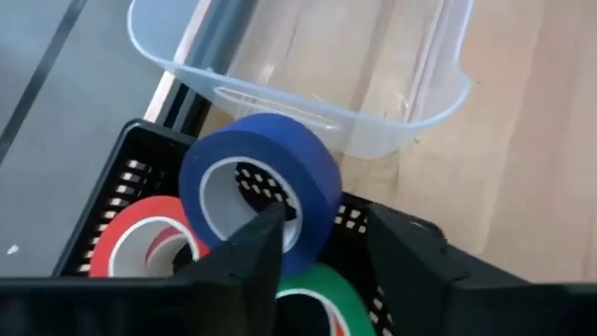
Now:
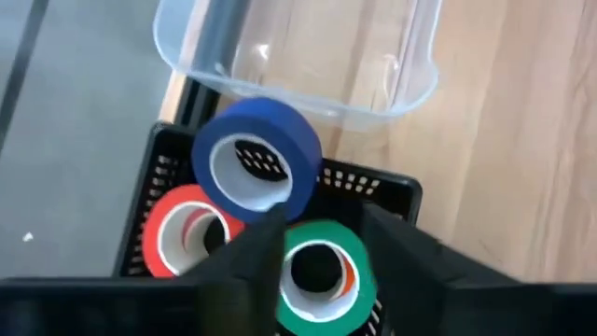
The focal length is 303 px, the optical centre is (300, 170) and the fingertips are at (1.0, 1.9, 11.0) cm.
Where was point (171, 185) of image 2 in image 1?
[140, 195]
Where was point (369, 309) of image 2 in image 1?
out of view
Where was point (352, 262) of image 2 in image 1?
[343, 323]
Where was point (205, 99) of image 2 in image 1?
[193, 104]
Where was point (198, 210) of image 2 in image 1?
[169, 229]
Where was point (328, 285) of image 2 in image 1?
out of view
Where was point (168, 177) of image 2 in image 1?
[139, 186]
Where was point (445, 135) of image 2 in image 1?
[466, 169]
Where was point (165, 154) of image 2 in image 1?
[140, 159]
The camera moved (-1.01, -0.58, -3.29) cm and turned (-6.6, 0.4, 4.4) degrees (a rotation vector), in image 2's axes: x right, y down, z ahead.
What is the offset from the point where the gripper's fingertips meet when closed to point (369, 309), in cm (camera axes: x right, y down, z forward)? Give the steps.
Match in image 1: out of view, so can't triangulate
Depth by eye ≈ 15.3 cm
Right of the camera = (x - centre x) · depth / focal length = (369 - 300) · 15.3 / 303 = 3.5 cm
Down from the camera = (y - centre y) · depth / focal length = (309 - 170) · 15.3 / 303 = 7.0 cm
Offset = (right, down, depth) - fingertips = (3.5, 7.0, 15.3) - (1.0, 1.9, 11.0) = (2.5, 5.1, 4.3) cm
Between the fingers? no
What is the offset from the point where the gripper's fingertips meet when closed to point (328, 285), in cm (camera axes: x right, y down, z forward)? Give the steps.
Match in image 1: out of view, so can't triangulate
Depth by eye ≈ 19.0 cm
Right of the camera = (x - centre x) · depth / focal length = (328 - 300) · 19.0 / 303 = 1.8 cm
Down from the camera = (y - centre y) · depth / focal length = (285 - 170) · 19.0 / 303 = 7.2 cm
Offset = (right, down, depth) - fingertips = (1.8, 7.2, 19.0) - (1.0, 1.9, 11.0) = (0.8, 5.3, 8.0) cm
Between the fingers? no
